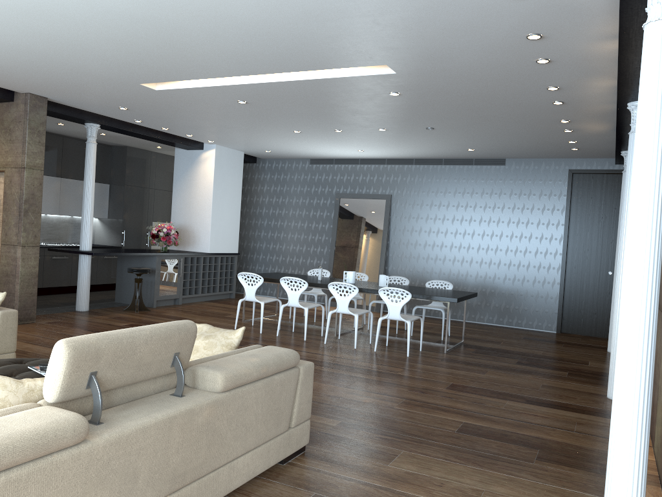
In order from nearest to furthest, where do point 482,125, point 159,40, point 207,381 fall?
point 207,381 < point 159,40 < point 482,125

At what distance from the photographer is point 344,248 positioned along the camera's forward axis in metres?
11.5

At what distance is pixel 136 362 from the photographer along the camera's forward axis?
257cm

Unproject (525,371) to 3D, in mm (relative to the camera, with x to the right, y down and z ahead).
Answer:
(2244, 1418, 6599)

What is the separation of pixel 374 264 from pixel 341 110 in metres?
4.55

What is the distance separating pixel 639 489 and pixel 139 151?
37.1 ft

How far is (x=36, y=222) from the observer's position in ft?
24.9

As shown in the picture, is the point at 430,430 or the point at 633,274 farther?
the point at 430,430

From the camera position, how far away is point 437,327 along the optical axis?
9636 mm

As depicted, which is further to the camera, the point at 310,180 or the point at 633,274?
the point at 310,180

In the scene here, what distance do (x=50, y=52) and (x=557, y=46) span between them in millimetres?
4594

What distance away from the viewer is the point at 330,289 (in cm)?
746

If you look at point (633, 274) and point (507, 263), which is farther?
point (507, 263)

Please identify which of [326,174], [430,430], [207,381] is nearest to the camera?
[207,381]

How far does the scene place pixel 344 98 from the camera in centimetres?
659

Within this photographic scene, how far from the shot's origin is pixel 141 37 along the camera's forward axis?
192 inches

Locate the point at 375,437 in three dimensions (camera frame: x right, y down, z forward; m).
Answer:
(0.32, 1.35, 4.10)

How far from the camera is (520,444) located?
163 inches

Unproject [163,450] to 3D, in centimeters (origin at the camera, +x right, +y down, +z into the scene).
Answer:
(-73, 88, 250)

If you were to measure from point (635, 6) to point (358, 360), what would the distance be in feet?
14.6

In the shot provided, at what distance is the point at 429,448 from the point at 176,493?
1954mm

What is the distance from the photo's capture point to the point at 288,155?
11.8 m

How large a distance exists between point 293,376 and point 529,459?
1.73 m
